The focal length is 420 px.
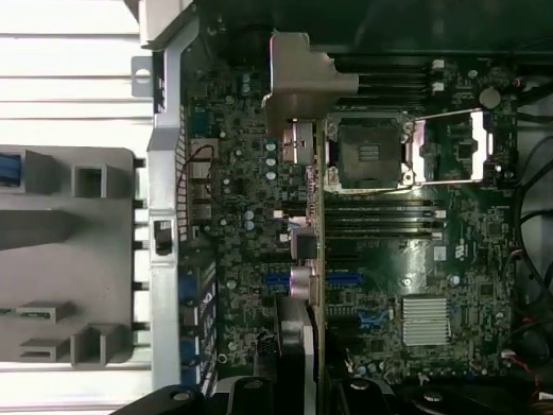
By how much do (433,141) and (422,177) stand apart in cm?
4.1

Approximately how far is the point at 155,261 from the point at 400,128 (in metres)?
0.260

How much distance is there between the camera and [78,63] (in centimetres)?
40.7

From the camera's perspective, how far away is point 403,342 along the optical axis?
389mm

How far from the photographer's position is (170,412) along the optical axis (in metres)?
0.089

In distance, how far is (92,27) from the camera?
40.7cm

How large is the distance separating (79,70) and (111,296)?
22.0 centimetres

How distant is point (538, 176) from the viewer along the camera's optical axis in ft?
1.186

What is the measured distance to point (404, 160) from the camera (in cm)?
38.8

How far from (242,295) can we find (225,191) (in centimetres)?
9.8

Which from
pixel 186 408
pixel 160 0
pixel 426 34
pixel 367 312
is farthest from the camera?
pixel 367 312

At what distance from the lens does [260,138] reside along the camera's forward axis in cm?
39.0

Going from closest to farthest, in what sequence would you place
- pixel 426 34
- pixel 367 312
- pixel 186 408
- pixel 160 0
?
pixel 186 408
pixel 160 0
pixel 426 34
pixel 367 312

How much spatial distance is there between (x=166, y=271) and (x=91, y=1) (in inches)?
12.19

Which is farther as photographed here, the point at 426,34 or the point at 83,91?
the point at 83,91

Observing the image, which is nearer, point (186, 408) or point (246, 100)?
point (186, 408)

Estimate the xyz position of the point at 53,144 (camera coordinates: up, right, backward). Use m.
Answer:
(0.060, -0.215, -0.406)

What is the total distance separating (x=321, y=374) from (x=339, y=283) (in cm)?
27.0

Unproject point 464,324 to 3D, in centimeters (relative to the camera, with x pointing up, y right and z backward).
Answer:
(-11.2, 18.0, -39.3)

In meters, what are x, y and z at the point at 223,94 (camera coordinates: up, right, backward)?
(0.103, -0.049, -0.390)

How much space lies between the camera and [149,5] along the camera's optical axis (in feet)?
0.795

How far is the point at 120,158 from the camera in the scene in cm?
40.3
